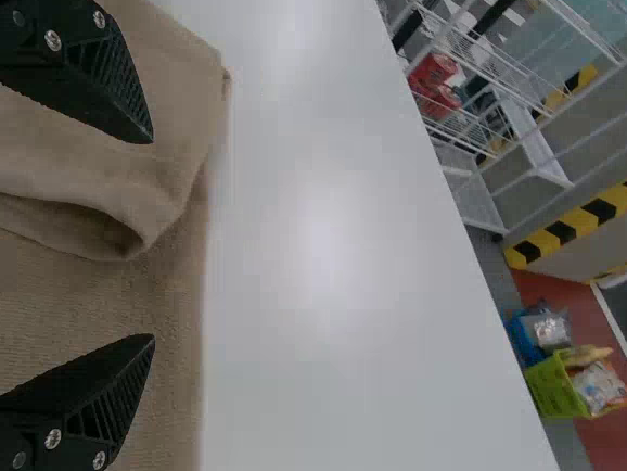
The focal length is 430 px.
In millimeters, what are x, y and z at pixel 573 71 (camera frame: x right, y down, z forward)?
(1274, -809, 2068)

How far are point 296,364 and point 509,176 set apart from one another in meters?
2.213

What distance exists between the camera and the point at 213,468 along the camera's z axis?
24.3cm

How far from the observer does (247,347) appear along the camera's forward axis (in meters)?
0.294

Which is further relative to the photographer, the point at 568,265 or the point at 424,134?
the point at 568,265

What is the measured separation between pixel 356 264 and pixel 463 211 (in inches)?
71.59

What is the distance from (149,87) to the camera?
1.069 feet

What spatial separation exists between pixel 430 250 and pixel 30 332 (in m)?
0.368

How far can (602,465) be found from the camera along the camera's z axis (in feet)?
5.906

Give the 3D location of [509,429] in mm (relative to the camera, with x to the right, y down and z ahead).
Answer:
(179, 177, 384)

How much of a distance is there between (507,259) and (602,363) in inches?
27.48

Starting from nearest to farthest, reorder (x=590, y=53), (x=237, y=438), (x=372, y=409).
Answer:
(x=237, y=438)
(x=372, y=409)
(x=590, y=53)

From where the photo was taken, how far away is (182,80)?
1.137ft

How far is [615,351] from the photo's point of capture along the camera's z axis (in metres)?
2.386

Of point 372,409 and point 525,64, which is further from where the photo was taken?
point 525,64

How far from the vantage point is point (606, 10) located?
1.828m

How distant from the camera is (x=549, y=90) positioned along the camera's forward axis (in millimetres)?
2134

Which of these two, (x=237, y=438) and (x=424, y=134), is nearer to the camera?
(x=237, y=438)

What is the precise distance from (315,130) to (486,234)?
199.1 cm

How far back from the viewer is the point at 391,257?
425 mm

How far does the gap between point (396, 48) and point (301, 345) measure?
2.095 metres

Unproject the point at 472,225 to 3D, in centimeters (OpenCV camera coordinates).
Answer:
(77.8, -5.1, 208.3)

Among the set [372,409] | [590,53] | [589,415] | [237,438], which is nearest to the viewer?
[237,438]
